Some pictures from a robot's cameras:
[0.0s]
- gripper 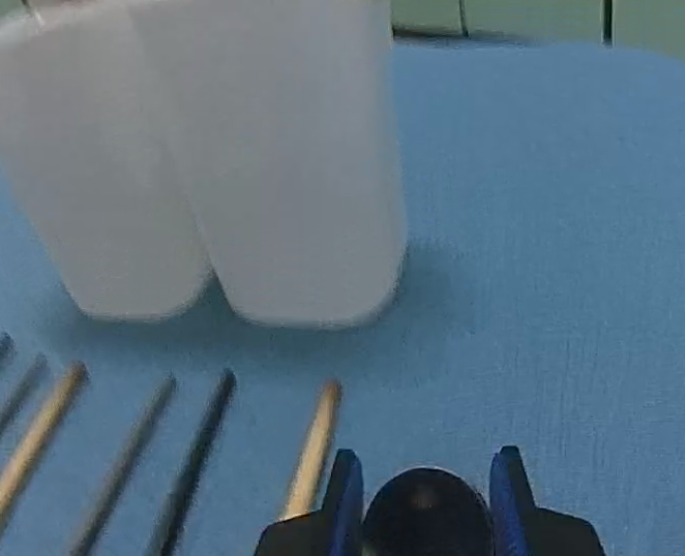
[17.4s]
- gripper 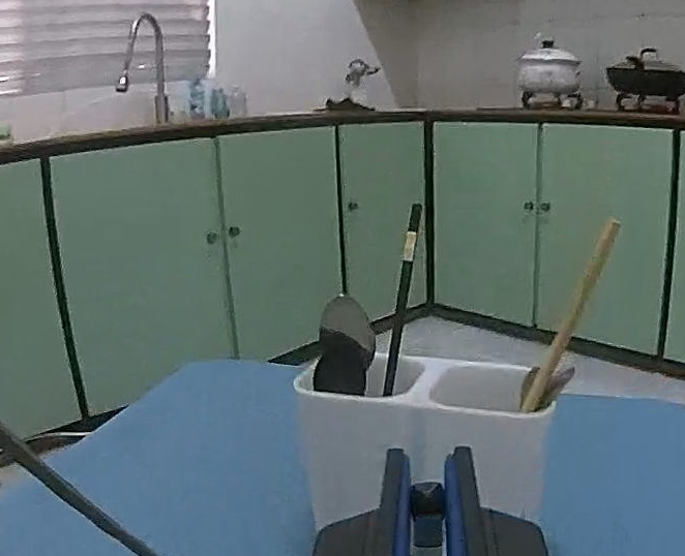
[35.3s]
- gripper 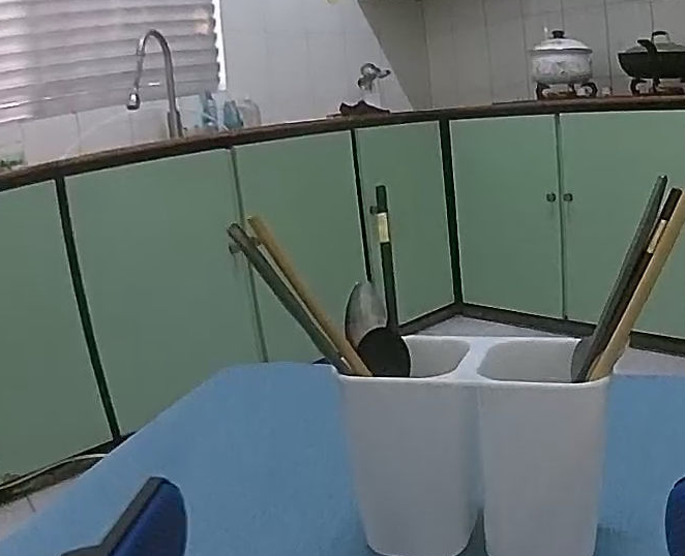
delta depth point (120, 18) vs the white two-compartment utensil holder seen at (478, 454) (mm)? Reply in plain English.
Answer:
It's 1665 mm farther away.
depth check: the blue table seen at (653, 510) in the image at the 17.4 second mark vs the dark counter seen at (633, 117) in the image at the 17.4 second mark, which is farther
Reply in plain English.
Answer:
I'd go with the dark counter.
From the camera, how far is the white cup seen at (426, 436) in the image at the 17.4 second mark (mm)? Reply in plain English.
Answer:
340 mm.
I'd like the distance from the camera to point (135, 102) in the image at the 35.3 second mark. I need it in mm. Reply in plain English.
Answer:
1780 mm from the camera.
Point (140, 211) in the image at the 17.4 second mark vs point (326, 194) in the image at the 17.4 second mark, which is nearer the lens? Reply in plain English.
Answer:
That's point (140, 211) in the image at the 17.4 second mark.
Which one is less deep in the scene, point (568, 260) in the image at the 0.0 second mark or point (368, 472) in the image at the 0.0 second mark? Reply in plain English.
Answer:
Point (368, 472) in the image at the 0.0 second mark.
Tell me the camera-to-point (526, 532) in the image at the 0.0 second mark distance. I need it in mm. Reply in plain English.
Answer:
It's 84 mm away.
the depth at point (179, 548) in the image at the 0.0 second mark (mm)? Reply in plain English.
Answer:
164 mm or so.
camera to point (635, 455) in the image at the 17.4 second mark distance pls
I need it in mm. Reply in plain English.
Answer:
That's 477 mm.
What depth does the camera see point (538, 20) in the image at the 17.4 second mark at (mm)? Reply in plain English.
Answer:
Estimated at 2433 mm.
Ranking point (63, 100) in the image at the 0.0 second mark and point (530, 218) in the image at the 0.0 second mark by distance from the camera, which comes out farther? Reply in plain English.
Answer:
Point (530, 218) in the image at the 0.0 second mark is further away.
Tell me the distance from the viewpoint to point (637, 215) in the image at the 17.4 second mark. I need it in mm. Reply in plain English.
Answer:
Looks like 1750 mm.
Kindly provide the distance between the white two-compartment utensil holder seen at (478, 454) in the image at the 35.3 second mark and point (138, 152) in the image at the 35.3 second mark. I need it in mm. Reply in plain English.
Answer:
roughly 1435 mm
